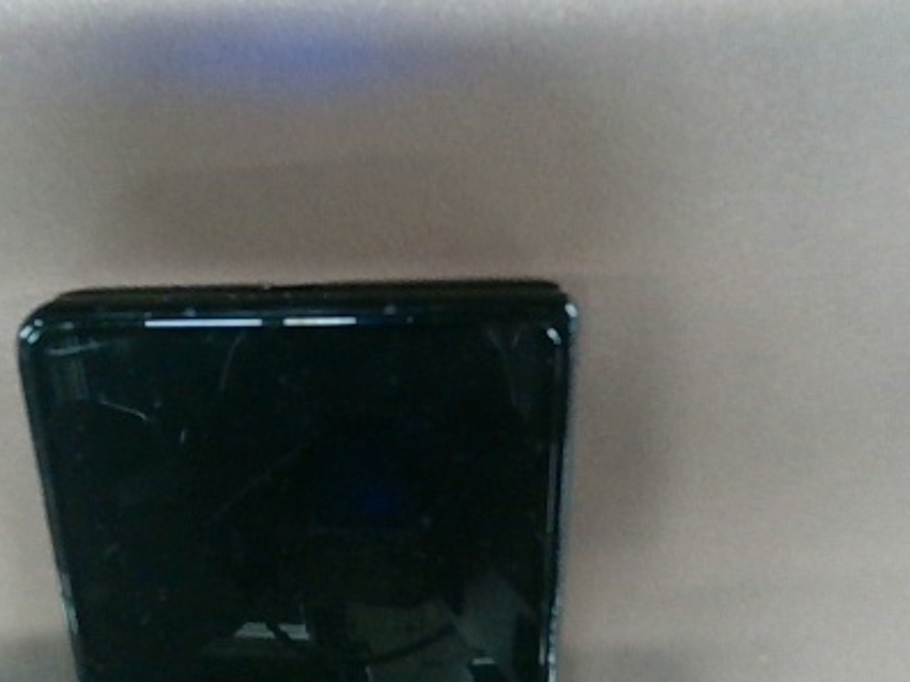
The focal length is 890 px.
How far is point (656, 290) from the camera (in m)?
0.120
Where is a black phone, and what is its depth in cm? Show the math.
Position in the image: (304, 481)
Edge pixels: (71, 630), (553, 624)
Size in the image = √((553 − 71)² + (630 − 624)²) = 482 px
Real size ≈ 6.8 cm
Depth = focal length × real size / size in the image = 890 × 6.8 / 482 = 12.6 cm
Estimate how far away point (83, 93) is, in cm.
10.9
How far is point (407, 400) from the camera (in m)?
0.113
